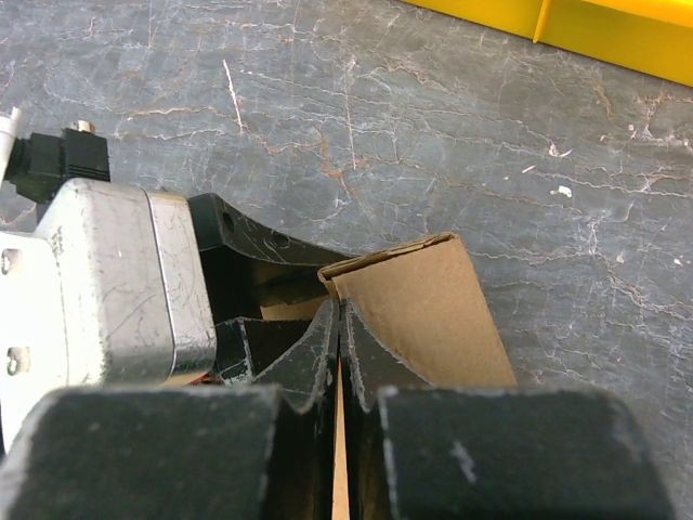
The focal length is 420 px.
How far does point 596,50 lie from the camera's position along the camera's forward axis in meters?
0.238

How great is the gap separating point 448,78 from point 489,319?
0.185 metres

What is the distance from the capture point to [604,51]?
0.772 ft

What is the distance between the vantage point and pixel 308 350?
100 millimetres

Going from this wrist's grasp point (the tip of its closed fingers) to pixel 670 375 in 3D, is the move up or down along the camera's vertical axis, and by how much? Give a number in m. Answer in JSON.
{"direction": "down", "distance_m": 0.037}

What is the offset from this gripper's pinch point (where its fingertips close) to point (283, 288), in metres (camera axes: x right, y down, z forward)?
(-0.025, -0.006, 0.042)

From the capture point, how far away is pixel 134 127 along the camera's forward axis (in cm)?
32.3

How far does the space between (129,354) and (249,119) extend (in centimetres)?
25.4

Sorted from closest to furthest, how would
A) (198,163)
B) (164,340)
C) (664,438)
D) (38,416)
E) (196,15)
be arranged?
(38,416) < (164,340) < (664,438) < (198,163) < (196,15)

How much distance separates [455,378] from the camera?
13.7 cm

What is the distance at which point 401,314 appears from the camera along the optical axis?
14.4cm

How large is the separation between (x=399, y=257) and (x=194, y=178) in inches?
7.93

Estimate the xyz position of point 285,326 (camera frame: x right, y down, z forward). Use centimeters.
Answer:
(-2.2, 2.4, 15.4)

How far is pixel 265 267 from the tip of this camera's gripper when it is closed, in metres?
0.036

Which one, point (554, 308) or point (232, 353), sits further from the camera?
point (554, 308)

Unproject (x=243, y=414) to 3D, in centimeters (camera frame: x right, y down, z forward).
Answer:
(-0.8, 1.2, 3.3)

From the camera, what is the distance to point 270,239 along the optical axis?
0.170 meters

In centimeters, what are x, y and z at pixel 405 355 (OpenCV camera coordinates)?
(2.0, 3.1, 13.9)

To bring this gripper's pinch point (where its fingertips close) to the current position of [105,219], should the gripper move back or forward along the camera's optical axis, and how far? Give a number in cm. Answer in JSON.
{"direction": "back", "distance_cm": 6.9}

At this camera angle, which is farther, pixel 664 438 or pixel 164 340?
pixel 664 438

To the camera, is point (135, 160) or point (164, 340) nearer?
point (164, 340)

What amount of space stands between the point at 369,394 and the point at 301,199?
8.29 inches

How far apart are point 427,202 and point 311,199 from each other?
0.073m

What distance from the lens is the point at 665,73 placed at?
228 mm

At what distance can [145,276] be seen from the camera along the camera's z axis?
0.081 meters

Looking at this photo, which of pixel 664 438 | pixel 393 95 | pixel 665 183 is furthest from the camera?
pixel 393 95

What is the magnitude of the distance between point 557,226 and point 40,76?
1.406ft
